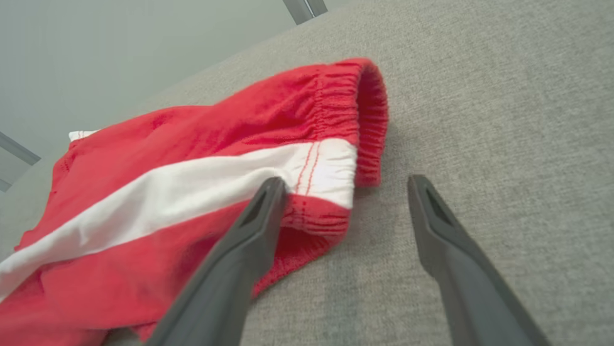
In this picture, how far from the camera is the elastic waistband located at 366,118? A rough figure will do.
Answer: Approx. 13 centimetres
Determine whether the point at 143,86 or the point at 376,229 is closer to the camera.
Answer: The point at 376,229
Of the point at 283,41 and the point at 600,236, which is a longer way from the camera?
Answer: The point at 283,41
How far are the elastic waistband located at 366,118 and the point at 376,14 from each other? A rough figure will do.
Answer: Approx. 16 centimetres
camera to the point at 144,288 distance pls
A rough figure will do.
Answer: Approx. 13 centimetres
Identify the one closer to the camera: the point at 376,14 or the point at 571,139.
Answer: The point at 571,139
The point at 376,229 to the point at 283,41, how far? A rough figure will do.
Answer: Approx. 24 centimetres
